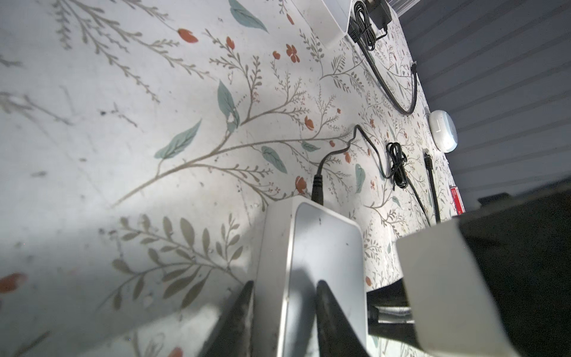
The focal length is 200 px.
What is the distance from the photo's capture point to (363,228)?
18.6cm

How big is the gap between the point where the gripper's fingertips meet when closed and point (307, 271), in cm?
1.5

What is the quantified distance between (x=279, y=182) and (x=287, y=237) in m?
0.04

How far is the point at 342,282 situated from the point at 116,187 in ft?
0.37

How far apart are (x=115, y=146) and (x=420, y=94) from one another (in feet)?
2.23

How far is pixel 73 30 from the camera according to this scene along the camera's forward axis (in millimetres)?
76

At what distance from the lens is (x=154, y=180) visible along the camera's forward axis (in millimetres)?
83

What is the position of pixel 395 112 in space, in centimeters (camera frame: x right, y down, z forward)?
(18.9, -10.7, 34.5)

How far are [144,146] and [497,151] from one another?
79.2cm

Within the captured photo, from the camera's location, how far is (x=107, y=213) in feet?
0.23

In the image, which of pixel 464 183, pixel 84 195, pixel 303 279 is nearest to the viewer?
pixel 84 195

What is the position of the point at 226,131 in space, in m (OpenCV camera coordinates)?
(-0.033, -0.024, 0.111)

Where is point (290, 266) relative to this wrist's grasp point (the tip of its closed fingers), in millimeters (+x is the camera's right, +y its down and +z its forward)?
(3, -14, -4)

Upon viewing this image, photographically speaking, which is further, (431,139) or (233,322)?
(431,139)

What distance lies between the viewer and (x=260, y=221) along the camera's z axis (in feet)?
0.37

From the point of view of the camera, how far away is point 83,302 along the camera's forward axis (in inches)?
2.45

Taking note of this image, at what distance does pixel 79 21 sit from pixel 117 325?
0.11m

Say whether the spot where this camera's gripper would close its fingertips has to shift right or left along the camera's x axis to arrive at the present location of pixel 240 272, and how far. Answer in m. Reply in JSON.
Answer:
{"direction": "left", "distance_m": 0.021}

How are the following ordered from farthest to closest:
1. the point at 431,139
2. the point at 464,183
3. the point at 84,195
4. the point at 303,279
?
1. the point at 464,183
2. the point at 431,139
3. the point at 303,279
4. the point at 84,195

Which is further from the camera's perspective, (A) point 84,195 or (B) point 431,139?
(B) point 431,139

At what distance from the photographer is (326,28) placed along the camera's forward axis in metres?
0.20

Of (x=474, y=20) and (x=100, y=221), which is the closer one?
(x=100, y=221)

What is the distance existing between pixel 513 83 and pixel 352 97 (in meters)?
0.57

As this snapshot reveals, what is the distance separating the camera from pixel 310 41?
20.0 cm

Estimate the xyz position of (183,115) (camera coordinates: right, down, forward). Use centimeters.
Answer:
(-4.9, -2.8, 9.7)

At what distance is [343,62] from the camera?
0.24m

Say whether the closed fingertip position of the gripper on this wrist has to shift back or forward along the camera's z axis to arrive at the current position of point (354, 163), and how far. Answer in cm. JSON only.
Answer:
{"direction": "forward", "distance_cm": 11.0}
